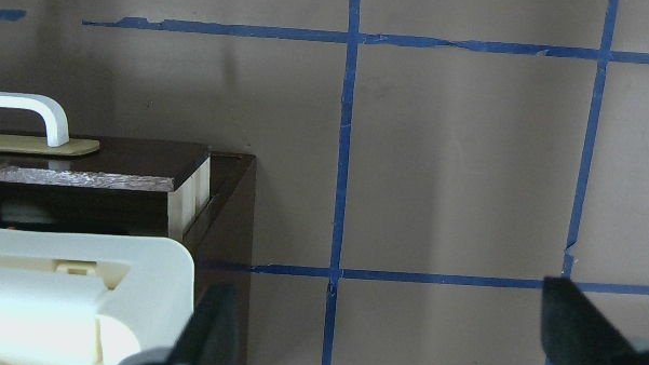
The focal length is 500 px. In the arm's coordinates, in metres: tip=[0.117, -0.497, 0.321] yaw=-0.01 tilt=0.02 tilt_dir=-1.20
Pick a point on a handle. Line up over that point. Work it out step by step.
Handle: pixel (54, 116)
Going straight down, the gripper lands at: (357, 125)
Offset right in the picture ≈ -0.218 m
Offset up in the picture ≈ 0.033 m
Picture right, in the arm's axes = (cos(yaw), sin(yaw)) = (cos(-0.01), sin(-0.01)) = (1.000, -0.010)
Picture up, in the arm's axes = (-sin(yaw), cos(yaw)) = (0.010, 1.000)
Move = offset right × picture right + offset up × picture up = -0.218 × (1.000, -0.010) + 0.033 × (0.010, 1.000) = (-0.218, 0.035) m
Target = tip + move = (0.117, -0.497) + (-0.218, 0.035) = (-0.101, -0.462) m
Length of the move = √((-0.218)² + 0.035²) = 0.221 m
Lined up before moving (within 0.02 m)? 0.221 ≥ 0.02, so no
